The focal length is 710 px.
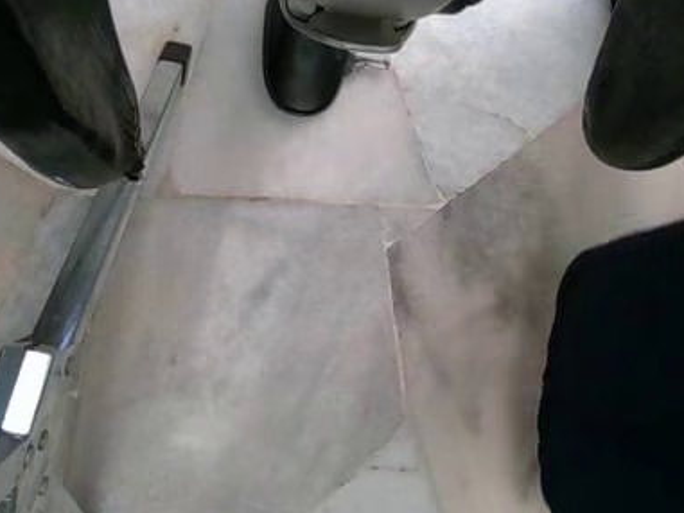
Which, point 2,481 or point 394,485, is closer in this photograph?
point 2,481

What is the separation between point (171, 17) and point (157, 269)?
8.47 inches

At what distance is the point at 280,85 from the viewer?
595 millimetres

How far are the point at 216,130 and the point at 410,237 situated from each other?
0.195 metres

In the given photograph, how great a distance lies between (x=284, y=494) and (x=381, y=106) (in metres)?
0.356

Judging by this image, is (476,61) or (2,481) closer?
(2,481)

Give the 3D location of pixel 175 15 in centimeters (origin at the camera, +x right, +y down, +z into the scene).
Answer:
(-14.0, -20.3, 59.1)

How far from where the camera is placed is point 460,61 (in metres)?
0.638

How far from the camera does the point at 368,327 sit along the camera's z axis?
650 mm

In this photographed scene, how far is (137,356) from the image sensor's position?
62.1cm

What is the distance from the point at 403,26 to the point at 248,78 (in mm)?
294

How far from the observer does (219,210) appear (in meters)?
0.620

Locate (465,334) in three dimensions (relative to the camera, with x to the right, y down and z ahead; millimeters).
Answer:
(113, 70, 663)

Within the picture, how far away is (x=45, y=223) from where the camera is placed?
23.71 inches

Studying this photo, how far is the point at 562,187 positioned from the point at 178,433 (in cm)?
41.0

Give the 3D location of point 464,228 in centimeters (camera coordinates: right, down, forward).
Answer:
(11.0, -2.6, 65.3)

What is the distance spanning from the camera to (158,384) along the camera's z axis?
62.6 centimetres

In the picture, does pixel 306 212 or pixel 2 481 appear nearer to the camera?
pixel 2 481

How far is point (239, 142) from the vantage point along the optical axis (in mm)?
615

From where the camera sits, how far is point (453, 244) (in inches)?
25.71

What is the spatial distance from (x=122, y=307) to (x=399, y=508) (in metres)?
0.308
